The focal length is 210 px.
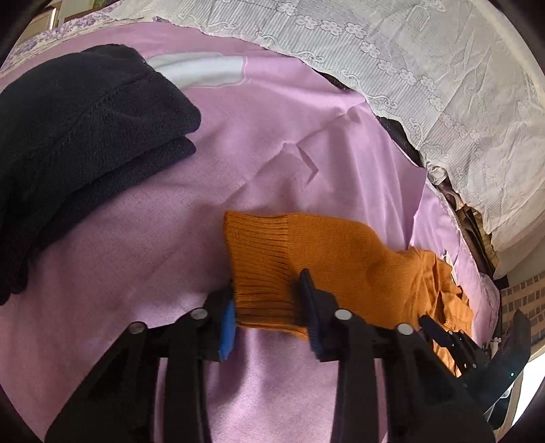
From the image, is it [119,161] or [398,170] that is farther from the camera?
[398,170]

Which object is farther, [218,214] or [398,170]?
[398,170]

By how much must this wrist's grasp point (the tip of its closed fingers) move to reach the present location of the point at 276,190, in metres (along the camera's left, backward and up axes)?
(-0.005, -0.030, 0.061)

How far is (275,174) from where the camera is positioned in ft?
0.555

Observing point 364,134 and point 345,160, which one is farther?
point 364,134

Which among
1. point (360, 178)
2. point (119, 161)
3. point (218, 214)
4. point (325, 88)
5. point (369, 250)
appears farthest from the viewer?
point (325, 88)

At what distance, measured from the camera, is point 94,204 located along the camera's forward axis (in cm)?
8.7

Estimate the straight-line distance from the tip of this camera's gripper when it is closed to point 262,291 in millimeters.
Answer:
24

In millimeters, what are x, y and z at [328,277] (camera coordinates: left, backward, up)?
(-39, -133, -35)

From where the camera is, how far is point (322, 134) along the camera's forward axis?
254 mm

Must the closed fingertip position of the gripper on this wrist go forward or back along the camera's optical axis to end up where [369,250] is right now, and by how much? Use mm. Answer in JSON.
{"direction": "forward", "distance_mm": 27}

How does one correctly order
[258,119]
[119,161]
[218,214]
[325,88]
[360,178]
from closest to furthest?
1. [119,161]
2. [218,214]
3. [258,119]
4. [360,178]
5. [325,88]

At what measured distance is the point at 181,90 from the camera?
6.61 inches

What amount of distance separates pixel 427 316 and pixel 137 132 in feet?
1.104

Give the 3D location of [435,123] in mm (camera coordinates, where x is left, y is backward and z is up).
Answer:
(-465, -399, 282)

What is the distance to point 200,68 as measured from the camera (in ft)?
0.649

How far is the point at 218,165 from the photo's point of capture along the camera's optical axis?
14.4 cm

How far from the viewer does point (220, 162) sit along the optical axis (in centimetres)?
14.6

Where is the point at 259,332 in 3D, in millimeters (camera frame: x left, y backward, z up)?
(6, -101, -58)

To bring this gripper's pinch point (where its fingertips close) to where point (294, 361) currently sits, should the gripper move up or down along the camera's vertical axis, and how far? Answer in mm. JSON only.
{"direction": "down", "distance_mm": 41}

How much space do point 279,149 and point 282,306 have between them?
0.143 m

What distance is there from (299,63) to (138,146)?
0.401m

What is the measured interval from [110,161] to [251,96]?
18.9 cm

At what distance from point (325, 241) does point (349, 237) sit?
0.97 inches

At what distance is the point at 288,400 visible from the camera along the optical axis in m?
0.085

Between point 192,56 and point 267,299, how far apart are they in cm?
30.2

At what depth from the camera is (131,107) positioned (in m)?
0.104
